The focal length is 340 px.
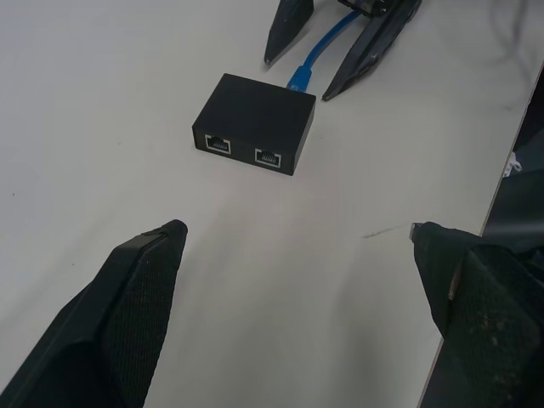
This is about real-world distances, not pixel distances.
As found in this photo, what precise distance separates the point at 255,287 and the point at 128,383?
0.287ft

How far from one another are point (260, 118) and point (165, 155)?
57mm

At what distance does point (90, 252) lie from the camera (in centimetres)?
15.5

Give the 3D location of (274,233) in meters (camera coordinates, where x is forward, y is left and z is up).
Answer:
(0.164, -0.001, -0.014)

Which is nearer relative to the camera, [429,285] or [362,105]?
[429,285]

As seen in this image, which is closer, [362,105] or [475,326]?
[475,326]

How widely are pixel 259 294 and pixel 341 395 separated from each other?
0.05m

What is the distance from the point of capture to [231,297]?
14.7cm

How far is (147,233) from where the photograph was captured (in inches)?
3.63

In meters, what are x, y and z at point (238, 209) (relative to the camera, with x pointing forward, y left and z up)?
(0.170, 0.017, -0.002)

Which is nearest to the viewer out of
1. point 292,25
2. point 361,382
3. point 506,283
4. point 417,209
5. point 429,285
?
point 506,283

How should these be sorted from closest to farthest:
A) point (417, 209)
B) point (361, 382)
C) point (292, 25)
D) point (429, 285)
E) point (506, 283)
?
1. point (506, 283)
2. point (429, 285)
3. point (361, 382)
4. point (417, 209)
5. point (292, 25)

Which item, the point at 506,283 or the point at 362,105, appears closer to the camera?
the point at 506,283

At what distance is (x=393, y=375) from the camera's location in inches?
5.29

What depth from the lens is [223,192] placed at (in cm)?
17.5

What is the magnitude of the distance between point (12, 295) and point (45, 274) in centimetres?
1.5

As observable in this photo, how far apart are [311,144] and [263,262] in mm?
76

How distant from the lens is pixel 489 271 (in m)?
0.07

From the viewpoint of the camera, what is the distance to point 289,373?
0.13 metres

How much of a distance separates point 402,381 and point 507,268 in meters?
0.09

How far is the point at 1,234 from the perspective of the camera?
0.16 metres

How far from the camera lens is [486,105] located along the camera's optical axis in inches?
8.40

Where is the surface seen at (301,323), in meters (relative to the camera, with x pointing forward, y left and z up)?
(0.143, -0.012, -0.051)
